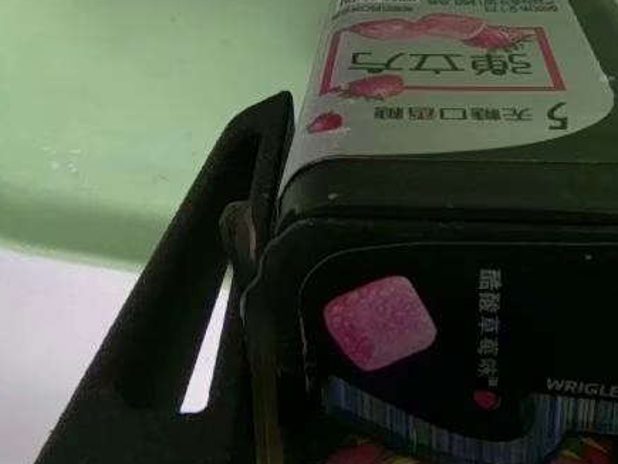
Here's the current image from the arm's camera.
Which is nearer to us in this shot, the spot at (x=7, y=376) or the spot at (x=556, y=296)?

The spot at (x=556, y=296).

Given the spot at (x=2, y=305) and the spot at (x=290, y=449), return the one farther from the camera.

The spot at (x=2, y=305).

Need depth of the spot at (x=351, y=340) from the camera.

Approx. 90 mm.

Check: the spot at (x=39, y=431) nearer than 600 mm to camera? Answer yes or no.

Yes.

